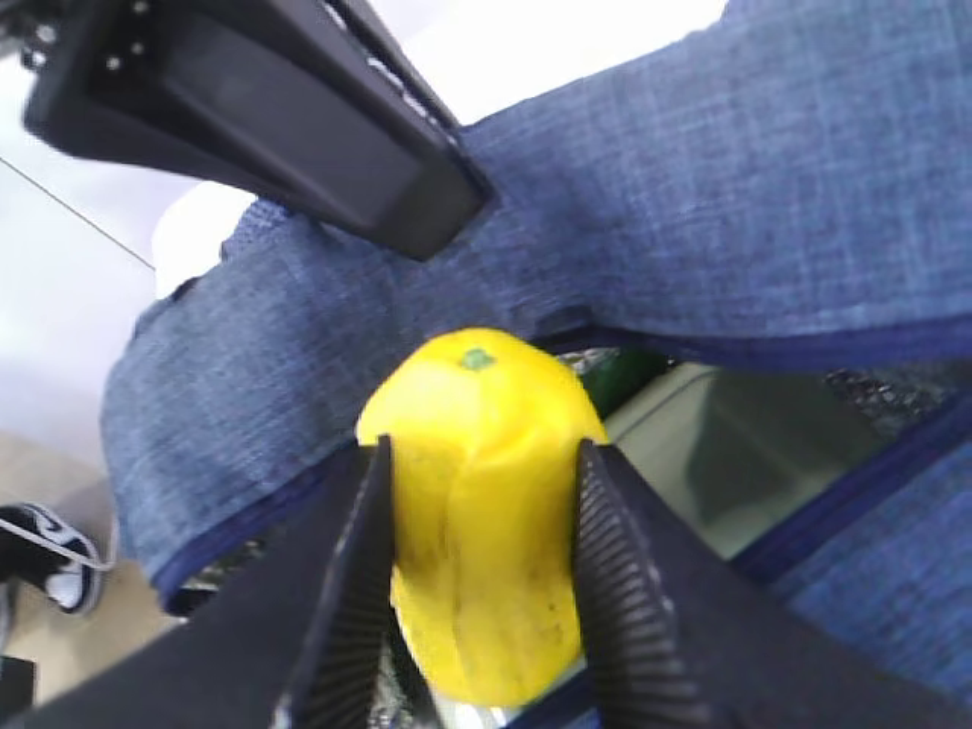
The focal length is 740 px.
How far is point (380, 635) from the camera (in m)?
0.104
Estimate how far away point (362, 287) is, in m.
0.154
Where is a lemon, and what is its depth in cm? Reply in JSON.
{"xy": [479, 501], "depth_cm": 11.0}
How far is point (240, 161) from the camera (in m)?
0.126
